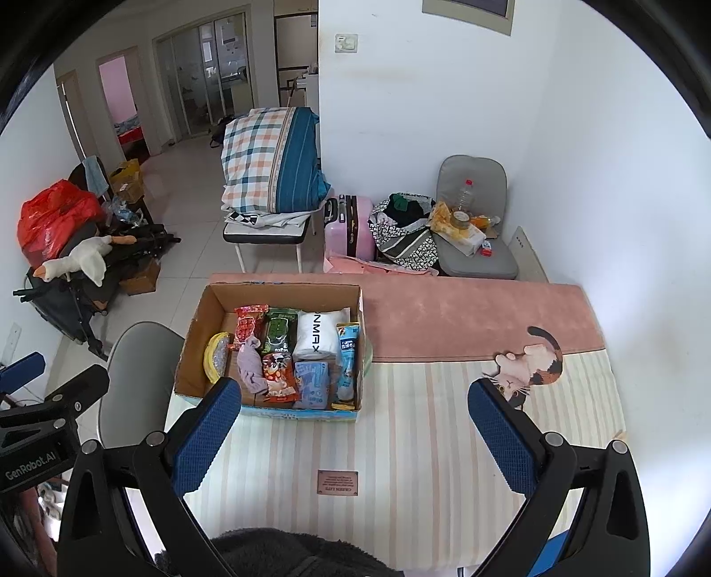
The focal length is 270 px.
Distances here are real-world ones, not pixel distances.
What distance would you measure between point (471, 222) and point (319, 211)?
77.5 cm

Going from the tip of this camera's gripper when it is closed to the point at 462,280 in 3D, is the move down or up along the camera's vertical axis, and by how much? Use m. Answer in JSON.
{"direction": "up", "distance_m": 0.093}

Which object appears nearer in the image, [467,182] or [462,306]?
[462,306]

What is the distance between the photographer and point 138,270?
4.871ft

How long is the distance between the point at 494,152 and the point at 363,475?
1398mm

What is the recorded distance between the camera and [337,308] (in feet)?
1.969

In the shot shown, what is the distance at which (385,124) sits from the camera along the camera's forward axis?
103.5 cm

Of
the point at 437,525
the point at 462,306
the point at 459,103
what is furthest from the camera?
the point at 459,103

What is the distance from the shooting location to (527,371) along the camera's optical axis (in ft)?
1.807

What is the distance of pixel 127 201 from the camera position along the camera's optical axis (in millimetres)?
1457

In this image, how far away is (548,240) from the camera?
919 mm

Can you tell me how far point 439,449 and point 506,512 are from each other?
8.75 inches

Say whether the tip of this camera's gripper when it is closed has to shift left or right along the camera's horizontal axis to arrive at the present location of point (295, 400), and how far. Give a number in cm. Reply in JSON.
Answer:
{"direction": "left", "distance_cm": 10.7}

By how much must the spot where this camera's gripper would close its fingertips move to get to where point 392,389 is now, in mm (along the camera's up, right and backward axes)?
(-144, 79, -403)

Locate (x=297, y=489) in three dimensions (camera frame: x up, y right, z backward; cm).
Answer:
(-34.5, -10.1, -40.9)

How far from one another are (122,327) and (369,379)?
5.841 feet

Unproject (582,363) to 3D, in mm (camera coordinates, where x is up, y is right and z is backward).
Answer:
(-177, 645, -554)

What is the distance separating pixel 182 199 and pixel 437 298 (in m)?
2.649

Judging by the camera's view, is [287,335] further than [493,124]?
No

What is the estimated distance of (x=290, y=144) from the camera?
1.121m

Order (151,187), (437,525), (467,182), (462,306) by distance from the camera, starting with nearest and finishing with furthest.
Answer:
(437,525) < (462,306) < (467,182) < (151,187)

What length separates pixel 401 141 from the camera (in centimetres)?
109.8

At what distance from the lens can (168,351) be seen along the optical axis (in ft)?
1.817

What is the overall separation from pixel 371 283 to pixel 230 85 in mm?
4197

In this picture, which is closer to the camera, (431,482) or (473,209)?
(431,482)

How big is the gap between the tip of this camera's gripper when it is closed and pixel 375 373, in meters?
0.441

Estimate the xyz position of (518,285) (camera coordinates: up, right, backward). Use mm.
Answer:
(46, 491, -707)
